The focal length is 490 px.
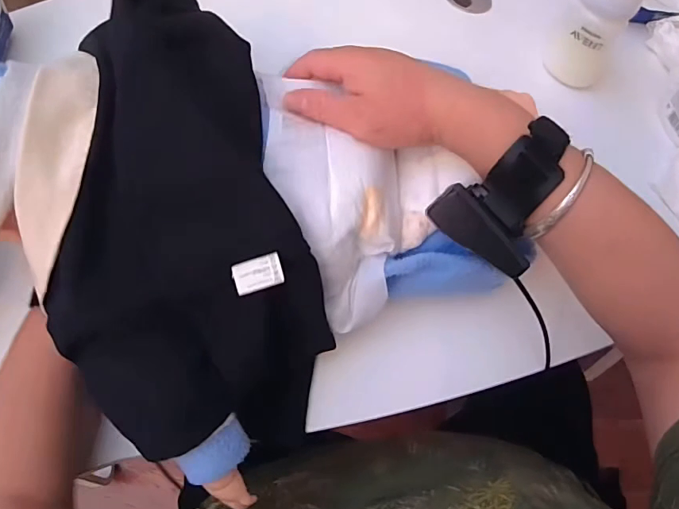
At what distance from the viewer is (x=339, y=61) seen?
30.2 cm

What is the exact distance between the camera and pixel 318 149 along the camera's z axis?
0.950ft

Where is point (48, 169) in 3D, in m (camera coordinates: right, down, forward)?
(-0.150, -0.042, 0.219)

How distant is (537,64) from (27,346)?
54.9 centimetres

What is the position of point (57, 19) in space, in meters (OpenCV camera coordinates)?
(-0.349, -0.288, 0.483)

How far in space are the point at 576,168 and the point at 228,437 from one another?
0.823 feet

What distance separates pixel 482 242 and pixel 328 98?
13.2cm

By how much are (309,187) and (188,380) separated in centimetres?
12.7

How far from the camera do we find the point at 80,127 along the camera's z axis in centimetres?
22.8

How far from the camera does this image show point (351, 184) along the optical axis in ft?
0.95

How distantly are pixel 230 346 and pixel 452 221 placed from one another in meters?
0.15

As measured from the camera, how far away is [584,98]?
471 millimetres

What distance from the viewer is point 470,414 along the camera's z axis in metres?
0.59

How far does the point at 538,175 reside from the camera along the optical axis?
25.6cm

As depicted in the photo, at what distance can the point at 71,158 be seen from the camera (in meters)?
0.22

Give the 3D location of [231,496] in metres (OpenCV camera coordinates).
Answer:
(-0.064, 0.149, 0.270)

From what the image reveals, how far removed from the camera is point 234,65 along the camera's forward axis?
11.25 inches
